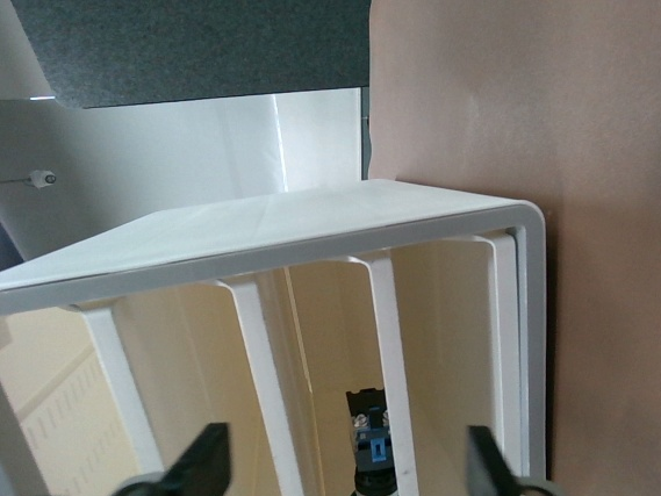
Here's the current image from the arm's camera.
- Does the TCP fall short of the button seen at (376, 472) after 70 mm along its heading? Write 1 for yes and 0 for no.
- 1
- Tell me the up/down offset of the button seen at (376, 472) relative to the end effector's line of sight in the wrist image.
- 67 mm down
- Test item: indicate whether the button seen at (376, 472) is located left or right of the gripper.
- right
